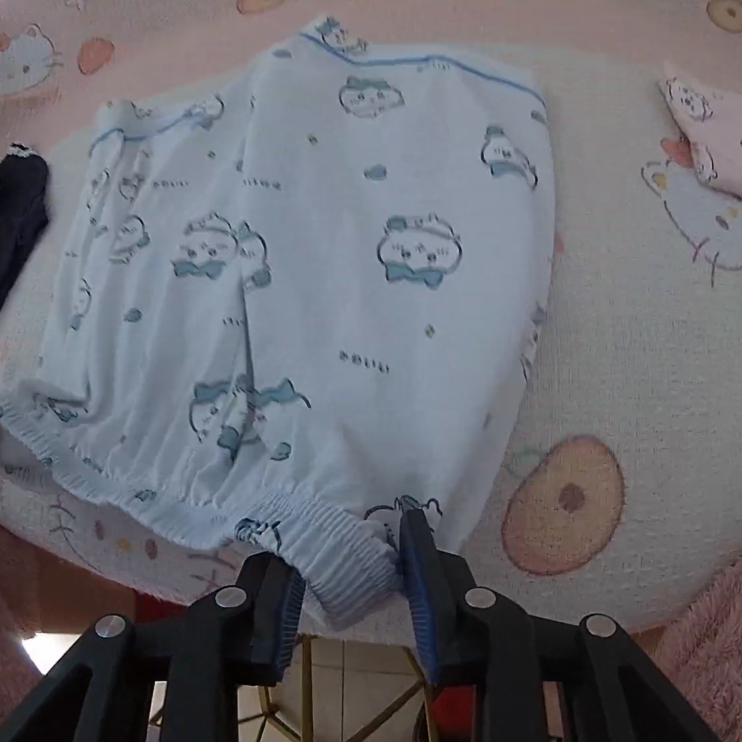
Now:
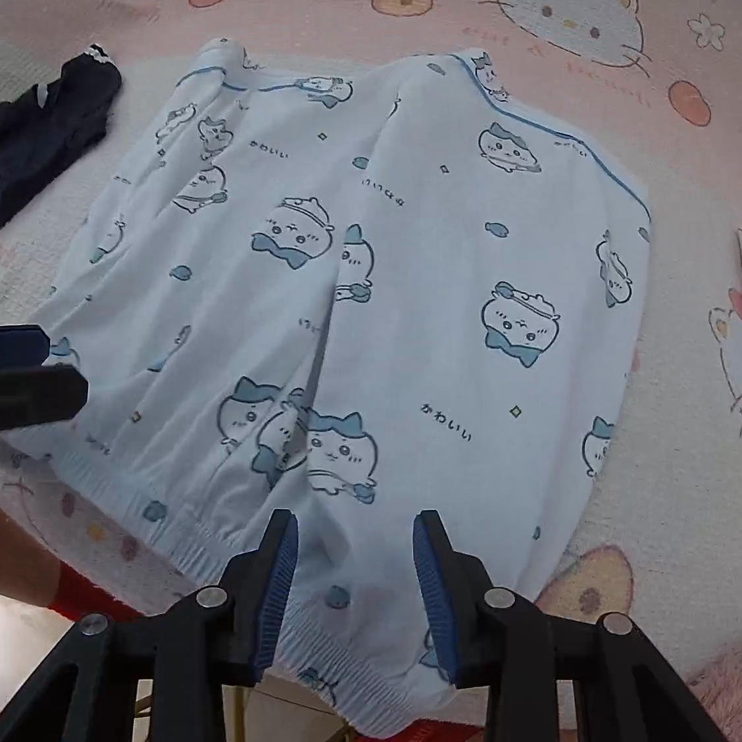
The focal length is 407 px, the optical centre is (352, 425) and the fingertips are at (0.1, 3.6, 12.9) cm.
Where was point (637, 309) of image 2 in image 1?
[548, 191]
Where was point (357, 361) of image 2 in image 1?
[274, 337]
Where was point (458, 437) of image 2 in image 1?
[377, 372]
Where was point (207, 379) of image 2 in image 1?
[169, 392]
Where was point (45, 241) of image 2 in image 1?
[27, 327]
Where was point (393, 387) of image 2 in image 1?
[311, 347]
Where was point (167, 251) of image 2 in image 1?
[118, 302]
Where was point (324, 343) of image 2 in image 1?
[247, 331]
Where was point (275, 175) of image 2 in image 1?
[181, 205]
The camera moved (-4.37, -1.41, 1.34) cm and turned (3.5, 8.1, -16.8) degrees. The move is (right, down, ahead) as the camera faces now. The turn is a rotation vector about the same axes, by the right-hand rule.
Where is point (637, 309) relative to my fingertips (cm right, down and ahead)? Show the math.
In image 1: (548, 191)
Lens distortion: too large to triangulate
Depth by eye ≈ 15.3 cm
Right of the camera ≈ 13.6 cm
Down from the camera ≈ -5.5 cm
From the fingertips = (right, down, depth) - fingertips = (13.6, -5.5, 15.3) - (0.1, 3.6, 12.9) = (13.5, -9.1, 2.4) cm
If I closed now, would that point be between the fingertips? no
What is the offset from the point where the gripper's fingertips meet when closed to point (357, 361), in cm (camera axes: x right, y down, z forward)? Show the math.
In image 1: (274, 337)
Lens distortion: small
Without the rotation = (274, 337) rotated by (-3.5, -8.1, 16.8) degrees = (241, 332)
Disparity in x = 241 - 357 = -116 px
Pixels from centre = 241 - 352 = -111 px
Depth = (focal length * move right - pixels from centre * move ahead) / disparity = (407 * (-4.37) - (-111) * 1.34) / (-116) = (-1778.59 - (-148.74)) / (-116) = -1629.85 / (-116) = 14.1 cm
Right of the camera = (x - centre x) * depth / focal length = (357 - 352) * 14.1 / 407 = 0.2 cm
Down from the camera = (y - centre y) * depth / focal length = (361 - 425) * 14.1 / 407 = -2.2 cm
From the fingertips = (right, down, depth) - fingertips = (0.2, -2.2, 14.1) - (0.1, 3.6, 12.9) = (0.1, -5.8, 1.2) cm
If I closed now, would that point be between the fingertips? no
